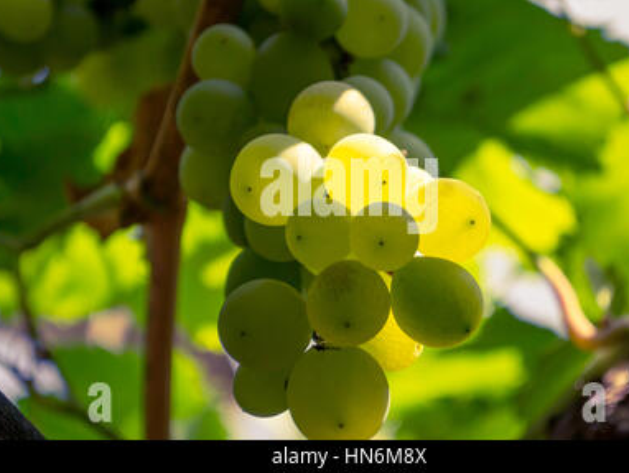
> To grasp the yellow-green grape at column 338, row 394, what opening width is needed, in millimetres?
16 millimeters
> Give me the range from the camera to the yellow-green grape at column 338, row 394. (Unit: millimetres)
202 millimeters
